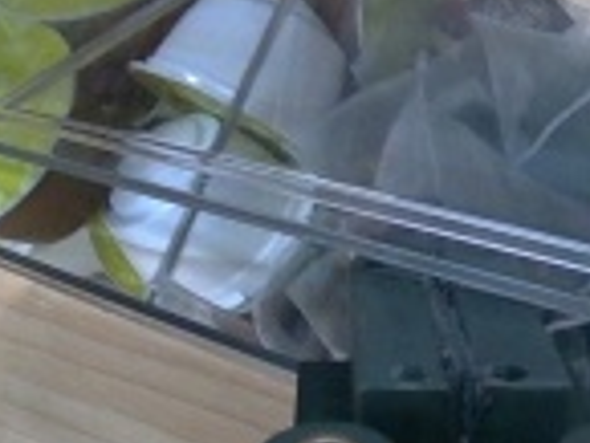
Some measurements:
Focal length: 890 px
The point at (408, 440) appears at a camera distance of 79mm.
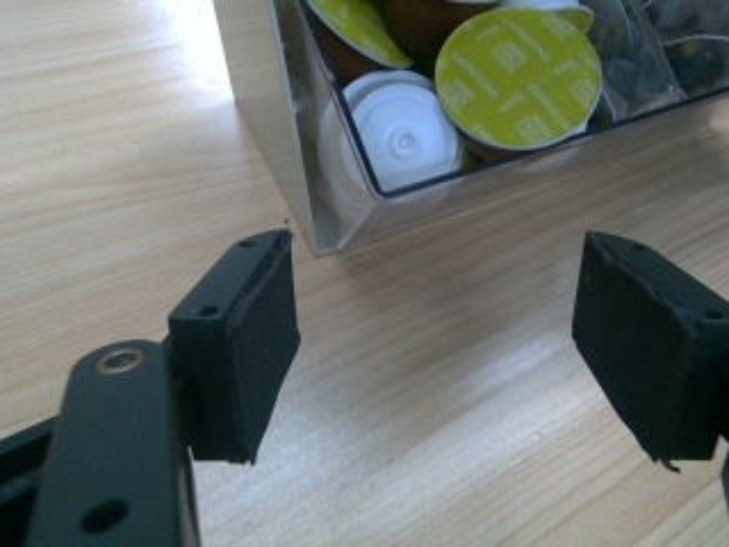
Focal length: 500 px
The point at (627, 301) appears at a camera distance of 83mm.
